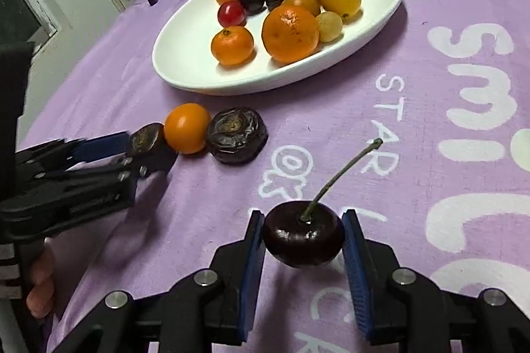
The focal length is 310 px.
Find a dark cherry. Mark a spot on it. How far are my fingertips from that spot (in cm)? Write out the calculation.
Where the fingertips would meet: at (308, 226), depth ≈ 12.9 cm
Dark cherry: at (303, 234), depth ≈ 10.2 cm
Ahead = object depth − fingertip depth = 10.2 − 12.9 = -2.7 cm
Right of the fingertips ≈ -0.2 cm
Down from the fingertips ≈ -0.5 cm
Distance = √(ahead² + right² + down²) = √((-2.7)² + (-0.2)² + (-0.5)²) = 2.8 cm
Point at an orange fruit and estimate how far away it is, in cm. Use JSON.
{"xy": [186, 126], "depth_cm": 19.7}
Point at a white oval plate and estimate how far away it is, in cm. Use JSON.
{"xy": [191, 66], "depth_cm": 27.6}
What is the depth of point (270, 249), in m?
0.106
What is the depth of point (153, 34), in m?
0.385
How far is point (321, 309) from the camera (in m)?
0.130
